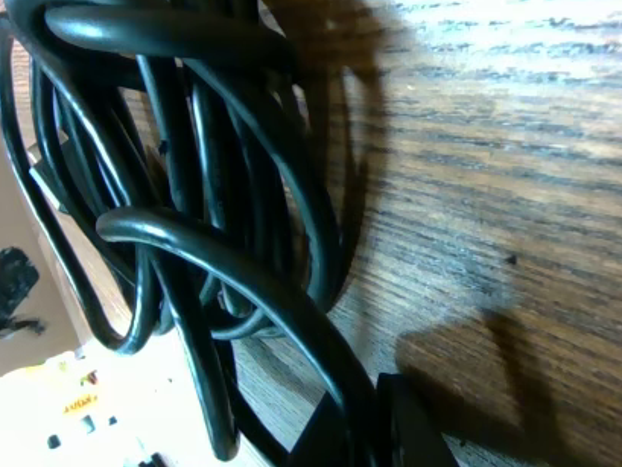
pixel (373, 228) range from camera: 3.3 inches
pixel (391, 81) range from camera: 2.7 inches
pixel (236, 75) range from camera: 2.8 inches
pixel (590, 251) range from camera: 2.0 inches
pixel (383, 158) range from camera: 3.0 inches
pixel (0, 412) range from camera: 78.4 inches
